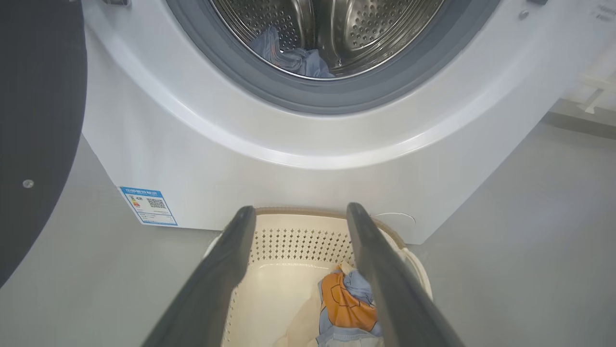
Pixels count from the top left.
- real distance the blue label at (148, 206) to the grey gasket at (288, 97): 31 cm.
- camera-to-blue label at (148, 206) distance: 40 cm.
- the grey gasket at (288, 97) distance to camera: 28 cm.
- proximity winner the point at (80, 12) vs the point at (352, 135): The point at (80, 12).
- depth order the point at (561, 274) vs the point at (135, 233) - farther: The point at (561, 274).
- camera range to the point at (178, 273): 42 cm.
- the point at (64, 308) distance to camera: 35 cm.
